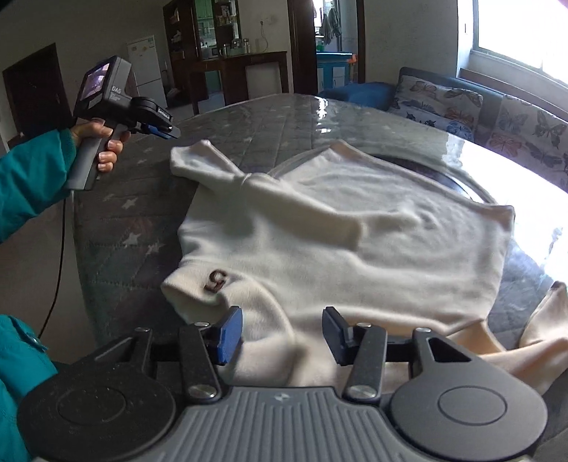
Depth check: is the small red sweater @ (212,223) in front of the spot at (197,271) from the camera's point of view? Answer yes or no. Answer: small red sweater not visible
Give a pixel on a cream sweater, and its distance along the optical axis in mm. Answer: (355,257), 230mm
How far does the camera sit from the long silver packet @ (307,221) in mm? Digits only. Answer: no long silver packet visible
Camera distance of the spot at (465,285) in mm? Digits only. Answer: 190
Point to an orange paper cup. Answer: not in the image
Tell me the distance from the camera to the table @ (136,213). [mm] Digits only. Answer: 315
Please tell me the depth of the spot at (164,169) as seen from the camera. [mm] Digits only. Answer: 409
